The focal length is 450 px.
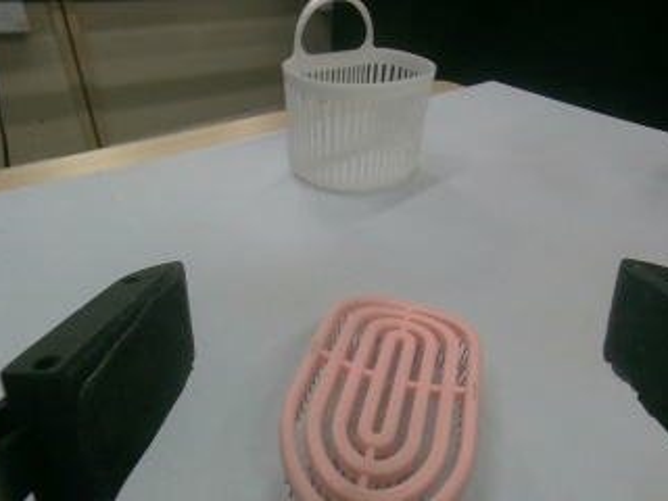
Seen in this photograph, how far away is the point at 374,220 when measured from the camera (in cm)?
35.7

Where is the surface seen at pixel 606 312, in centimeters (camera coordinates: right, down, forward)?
(17.5, 4.0, 28.2)

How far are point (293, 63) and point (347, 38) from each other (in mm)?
1226

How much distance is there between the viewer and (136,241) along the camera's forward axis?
31.8 centimetres

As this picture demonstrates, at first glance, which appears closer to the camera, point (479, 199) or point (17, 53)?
point (479, 199)

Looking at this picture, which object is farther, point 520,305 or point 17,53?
point 17,53

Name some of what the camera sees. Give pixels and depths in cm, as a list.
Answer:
- pink brush [385,401]: 18.7 cm
- white basket [358,120]: 34.3 cm

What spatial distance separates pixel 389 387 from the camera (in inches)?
7.61

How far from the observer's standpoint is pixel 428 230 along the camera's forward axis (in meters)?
0.349

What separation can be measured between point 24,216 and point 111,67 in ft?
4.077

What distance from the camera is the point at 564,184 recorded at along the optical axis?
1.404ft

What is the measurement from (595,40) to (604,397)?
3.504 ft

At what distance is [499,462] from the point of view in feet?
0.647

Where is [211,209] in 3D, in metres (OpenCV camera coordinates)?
(-0.094, -0.031, 0.355)

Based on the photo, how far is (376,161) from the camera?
372 millimetres

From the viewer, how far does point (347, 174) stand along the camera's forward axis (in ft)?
1.227

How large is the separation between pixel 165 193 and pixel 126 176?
0.155 ft

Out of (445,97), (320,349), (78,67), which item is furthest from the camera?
(78,67)
